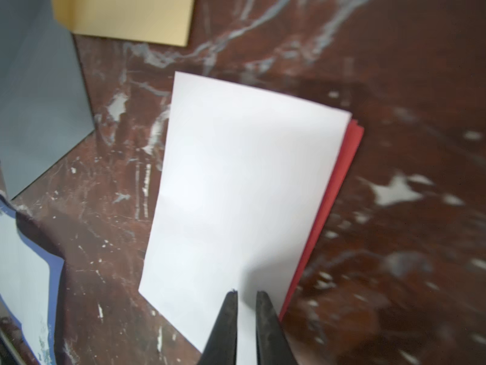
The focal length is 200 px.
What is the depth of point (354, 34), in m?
0.069
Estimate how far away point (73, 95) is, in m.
0.156
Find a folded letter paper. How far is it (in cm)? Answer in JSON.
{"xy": [244, 190], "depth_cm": 9.3}
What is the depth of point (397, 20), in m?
0.064
